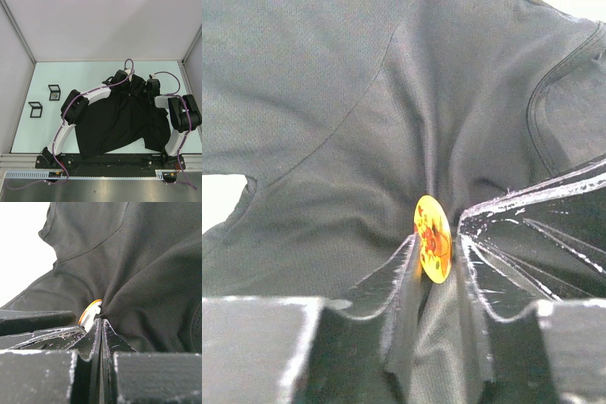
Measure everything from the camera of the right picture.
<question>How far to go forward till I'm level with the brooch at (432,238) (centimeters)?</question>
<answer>0.6 centimeters along the approach axis.</answer>
